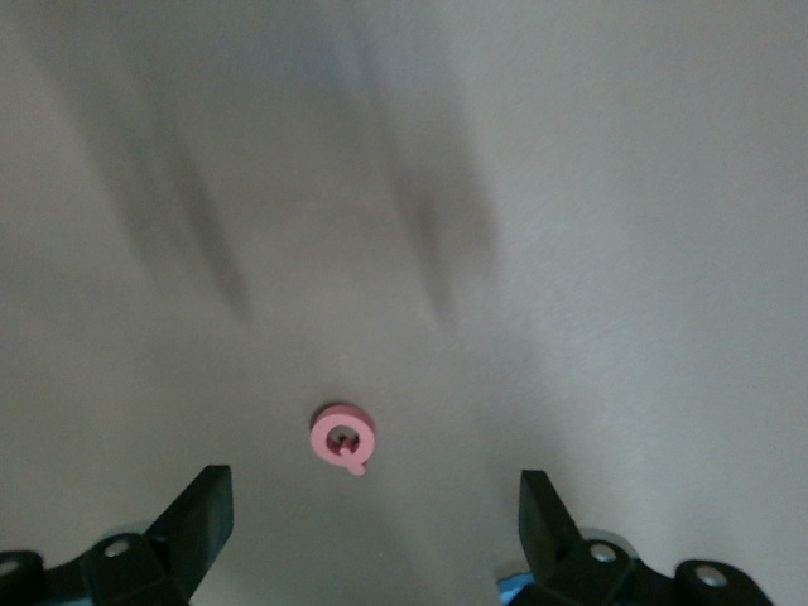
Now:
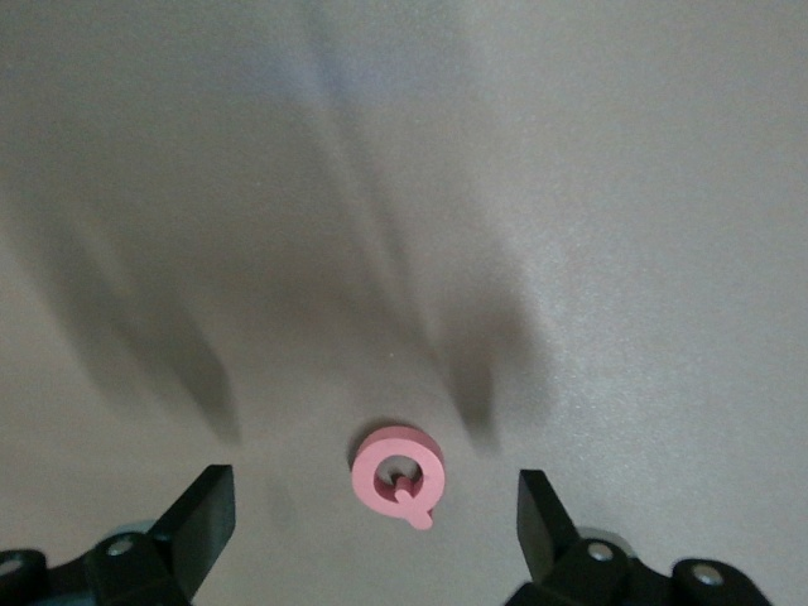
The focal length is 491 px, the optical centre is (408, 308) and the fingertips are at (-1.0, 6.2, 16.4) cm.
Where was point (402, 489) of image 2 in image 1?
[345, 447]
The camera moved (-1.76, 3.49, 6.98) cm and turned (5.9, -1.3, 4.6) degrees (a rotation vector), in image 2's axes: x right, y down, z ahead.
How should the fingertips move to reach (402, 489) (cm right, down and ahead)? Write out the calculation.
Same point in image 1: (345, 447)
Lens distortion: small
Without the rotation = (345, 447) rotated by (-5.9, 1.3, -4.6) degrees = (368, 507)
Parallax in x = 368 - 402 = -34 px
Pixels from centre = 368 - 408 = -40 px
Depth = (focal length · move right - pixels from centre · move ahead) / parallax = (491 · (-1.76) - (-40) · 6.98) / (-34) = (-864.16 - (-279.2)) / (-34) = -584.96 / (-34) = 17.2 cm
Right of the camera = (x - centre x) · depth / focal length = (402 - 408) · 17.2 / 491 = -0.2 cm
Down from the camera = (y - centre y) · depth / focal length = (489 - 308) · 17.2 / 491 = 6.3 cm
From the fingertips = (right, down, depth) - fingertips = (-0.2, 6.3, 17.2) - (-1.0, 6.2, 16.4) = (0.8, 0.1, 0.8) cm
If I closed now, would that point be between the fingertips? maybe
